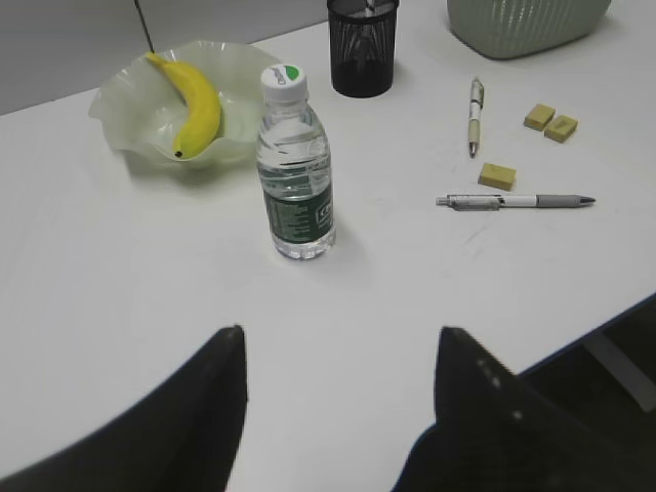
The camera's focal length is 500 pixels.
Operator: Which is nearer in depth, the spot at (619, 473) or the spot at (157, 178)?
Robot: The spot at (619, 473).
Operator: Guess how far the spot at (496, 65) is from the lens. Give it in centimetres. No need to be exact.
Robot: 65 cm.
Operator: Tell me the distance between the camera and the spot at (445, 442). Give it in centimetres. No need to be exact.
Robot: 11 cm.
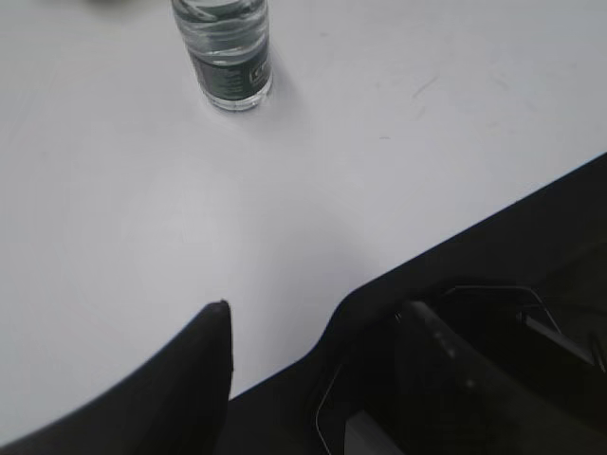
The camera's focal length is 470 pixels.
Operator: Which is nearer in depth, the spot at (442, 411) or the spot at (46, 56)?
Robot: The spot at (442, 411).
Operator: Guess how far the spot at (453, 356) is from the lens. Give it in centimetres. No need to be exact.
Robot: 9 cm.
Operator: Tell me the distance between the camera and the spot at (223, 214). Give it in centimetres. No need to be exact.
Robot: 37 cm.
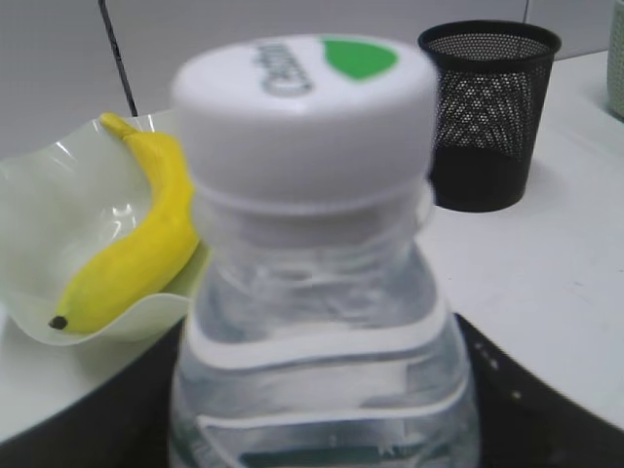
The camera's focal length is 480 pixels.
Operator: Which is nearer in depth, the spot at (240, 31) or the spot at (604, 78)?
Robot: The spot at (240, 31).
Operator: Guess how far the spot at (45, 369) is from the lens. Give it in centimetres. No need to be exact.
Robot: 24 cm.
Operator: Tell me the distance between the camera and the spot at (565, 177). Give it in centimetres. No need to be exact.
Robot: 34 cm.
